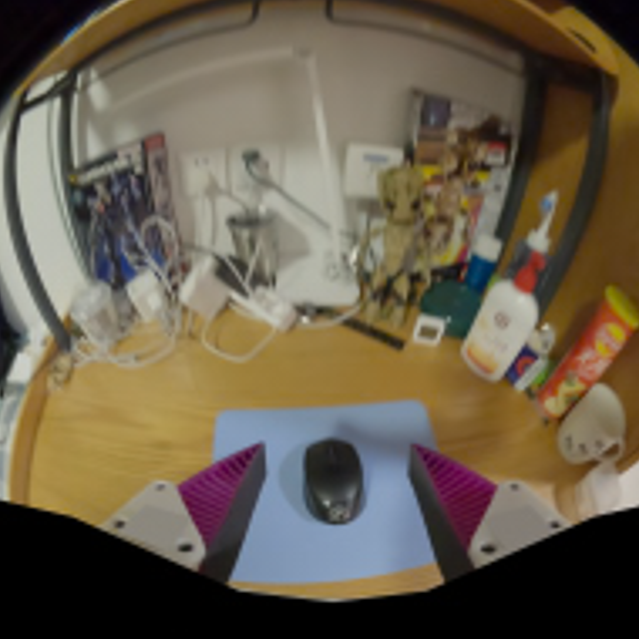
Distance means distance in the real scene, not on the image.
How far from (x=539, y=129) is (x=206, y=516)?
2.220 ft

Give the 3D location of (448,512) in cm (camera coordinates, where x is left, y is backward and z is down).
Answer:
(-4.6, -8.1, 6.9)

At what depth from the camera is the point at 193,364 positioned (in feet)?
1.323

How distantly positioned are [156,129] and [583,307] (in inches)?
30.80

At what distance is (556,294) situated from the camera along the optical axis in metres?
0.389

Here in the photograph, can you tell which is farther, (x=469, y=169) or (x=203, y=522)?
(x=469, y=169)

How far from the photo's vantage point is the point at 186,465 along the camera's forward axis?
11.45 inches

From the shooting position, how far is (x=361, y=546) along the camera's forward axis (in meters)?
0.229

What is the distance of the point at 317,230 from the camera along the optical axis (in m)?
0.547

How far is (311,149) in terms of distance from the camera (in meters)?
0.439

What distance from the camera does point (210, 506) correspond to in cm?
8.8

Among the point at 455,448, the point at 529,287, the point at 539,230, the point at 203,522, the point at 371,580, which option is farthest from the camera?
the point at 539,230

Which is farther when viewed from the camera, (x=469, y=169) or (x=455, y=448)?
(x=469, y=169)

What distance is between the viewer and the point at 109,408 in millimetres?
336

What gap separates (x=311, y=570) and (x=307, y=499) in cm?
8.1

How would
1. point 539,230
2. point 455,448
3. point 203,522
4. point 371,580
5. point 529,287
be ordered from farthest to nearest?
point 539,230 > point 455,448 > point 529,287 > point 371,580 > point 203,522

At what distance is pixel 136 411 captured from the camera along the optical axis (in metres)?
0.338

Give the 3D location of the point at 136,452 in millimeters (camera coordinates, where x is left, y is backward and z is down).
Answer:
(239, -294, 166)

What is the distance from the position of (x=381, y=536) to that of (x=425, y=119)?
544 millimetres

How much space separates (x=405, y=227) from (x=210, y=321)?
349mm

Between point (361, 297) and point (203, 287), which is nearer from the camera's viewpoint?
point (203, 287)

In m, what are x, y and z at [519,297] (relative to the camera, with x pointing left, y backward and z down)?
(-0.242, -0.297, -0.030)

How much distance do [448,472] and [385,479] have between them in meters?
0.204
